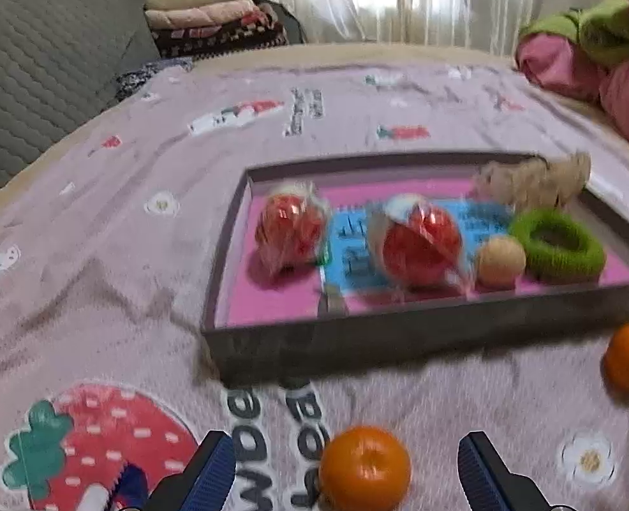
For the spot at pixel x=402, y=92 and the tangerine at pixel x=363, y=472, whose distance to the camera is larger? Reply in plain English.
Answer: Out of the spot at pixel x=402, y=92 and the tangerine at pixel x=363, y=472, the one further from the camera is the spot at pixel x=402, y=92.
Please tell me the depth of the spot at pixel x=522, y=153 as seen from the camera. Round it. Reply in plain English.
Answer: Along the camera's viewing axis, the spot at pixel x=522, y=153 is 0.37 m out.
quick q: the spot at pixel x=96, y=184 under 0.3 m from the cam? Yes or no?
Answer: No.
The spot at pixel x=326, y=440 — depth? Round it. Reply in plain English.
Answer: The spot at pixel x=326, y=440 appears at a camera distance of 0.16 m.
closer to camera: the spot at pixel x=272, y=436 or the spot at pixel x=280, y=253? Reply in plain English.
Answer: Of the spot at pixel x=272, y=436 and the spot at pixel x=280, y=253, the camera is closer to the spot at pixel x=272, y=436.
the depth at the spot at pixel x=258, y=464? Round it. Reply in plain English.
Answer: The z-distance from the camera to the spot at pixel x=258, y=464 is 0.15 m.
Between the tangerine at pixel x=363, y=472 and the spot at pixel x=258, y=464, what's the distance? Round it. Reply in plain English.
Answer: The Euclidean distance from the tangerine at pixel x=363, y=472 to the spot at pixel x=258, y=464 measures 0.05 m.
